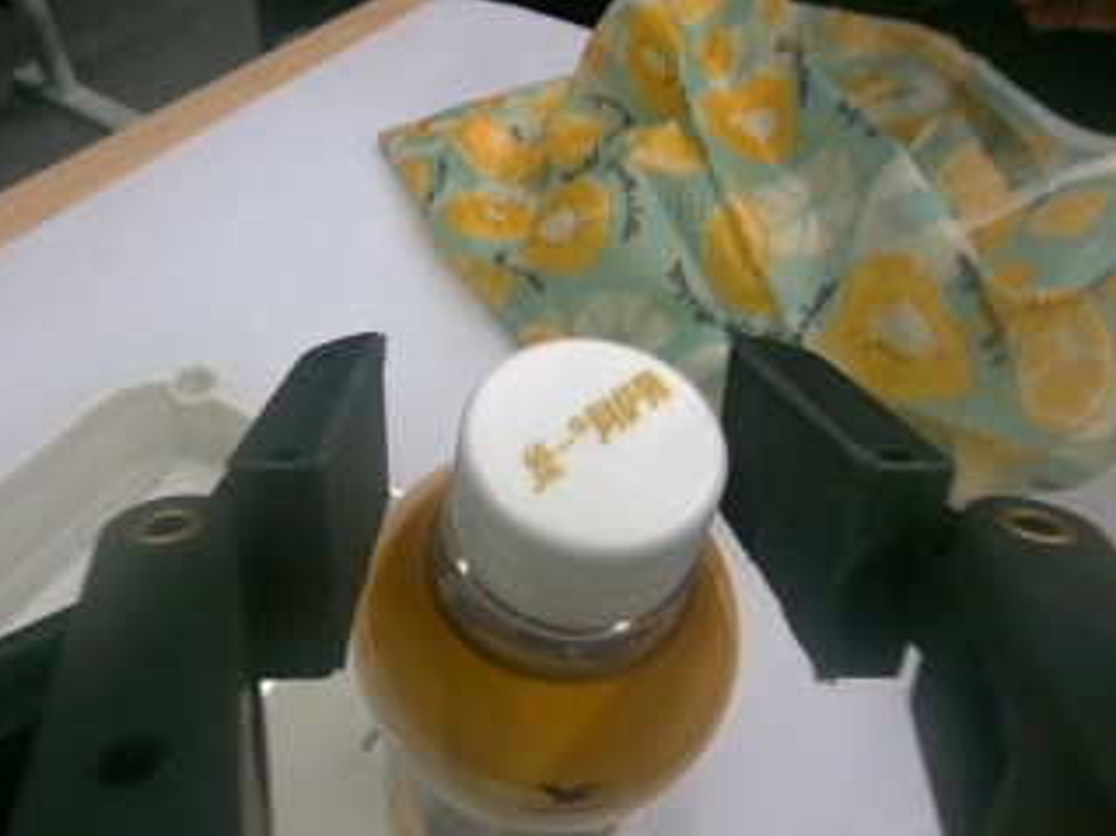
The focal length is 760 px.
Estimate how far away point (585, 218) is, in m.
0.28
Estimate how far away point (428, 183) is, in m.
0.36
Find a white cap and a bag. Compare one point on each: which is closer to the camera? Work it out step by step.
White cap: pixel (589, 466), depth ~ 7.0 cm
Bag: pixel (785, 176), depth ~ 26.4 cm
Compare the depths: 7.0 < 26.4
Closer to the camera: white cap
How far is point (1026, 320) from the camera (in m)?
0.19
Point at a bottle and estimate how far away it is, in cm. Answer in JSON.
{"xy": [547, 617], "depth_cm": 7.4}
